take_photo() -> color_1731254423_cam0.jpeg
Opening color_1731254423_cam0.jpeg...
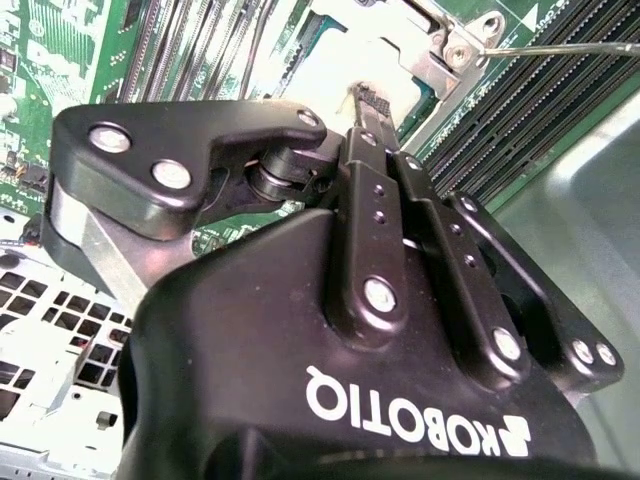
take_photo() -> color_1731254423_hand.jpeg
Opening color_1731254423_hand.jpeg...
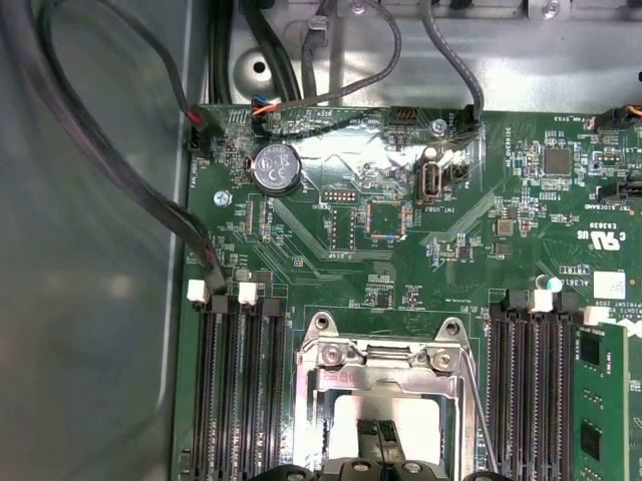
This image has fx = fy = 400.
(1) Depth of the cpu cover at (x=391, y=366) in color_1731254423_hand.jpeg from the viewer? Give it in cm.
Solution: roughly 16.4 centimeters
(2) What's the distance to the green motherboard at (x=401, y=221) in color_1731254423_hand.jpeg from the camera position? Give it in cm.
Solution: roughly 17.3 centimeters
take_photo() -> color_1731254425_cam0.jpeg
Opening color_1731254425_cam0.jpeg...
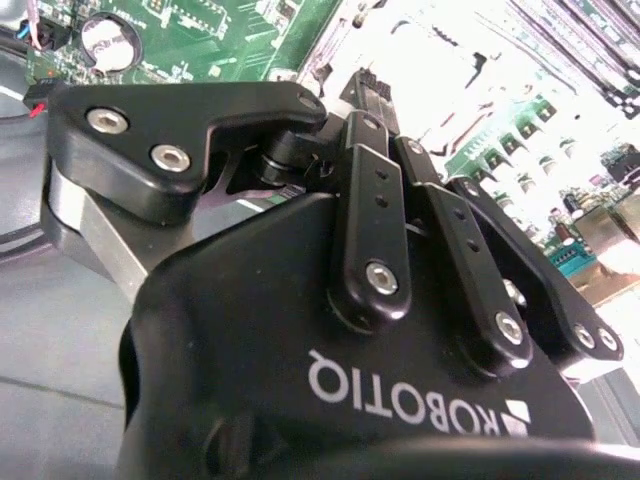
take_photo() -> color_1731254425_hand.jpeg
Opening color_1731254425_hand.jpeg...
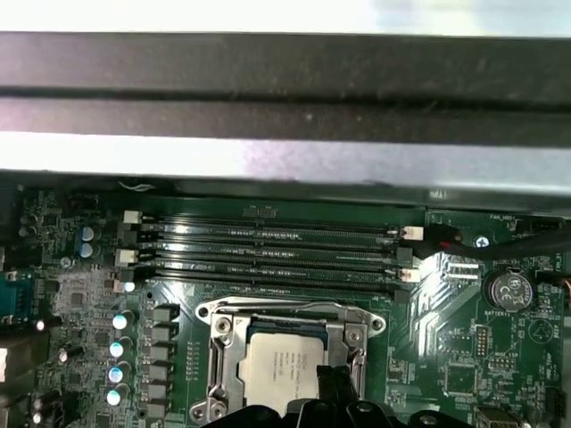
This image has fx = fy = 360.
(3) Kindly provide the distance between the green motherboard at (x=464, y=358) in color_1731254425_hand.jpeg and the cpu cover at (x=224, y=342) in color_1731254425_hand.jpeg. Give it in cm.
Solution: roughly 12.7 centimeters
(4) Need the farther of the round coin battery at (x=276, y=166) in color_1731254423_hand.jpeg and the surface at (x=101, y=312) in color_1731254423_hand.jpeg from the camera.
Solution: the round coin battery at (x=276, y=166) in color_1731254423_hand.jpeg
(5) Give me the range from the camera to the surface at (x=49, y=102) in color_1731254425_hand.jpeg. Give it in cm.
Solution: roughly 4.7 centimeters
